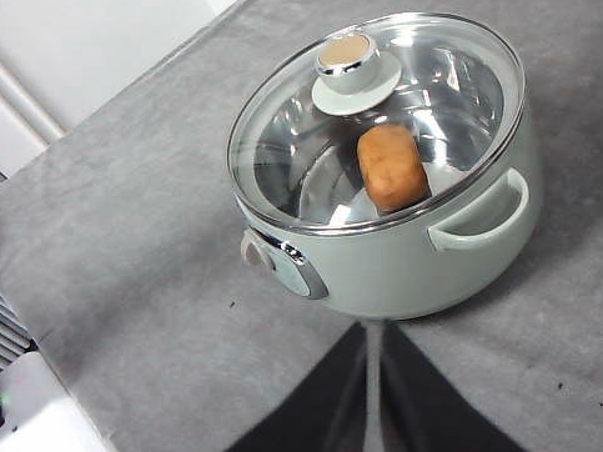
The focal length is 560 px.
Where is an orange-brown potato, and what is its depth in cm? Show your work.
Position in the image: (395, 180)
Opposite edges: (363, 175), (420, 157)
Span in the image = √((420 − 363)² + (175 − 157)²) = 60 px
Physical span ≈ 4.8 cm
Depth = focal length × physical span ÷ span in the image = 560 × 4.8 ÷ 60 = 44.8 cm
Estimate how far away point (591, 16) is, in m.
0.641
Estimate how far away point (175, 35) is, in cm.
157.0
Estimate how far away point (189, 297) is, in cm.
55.7
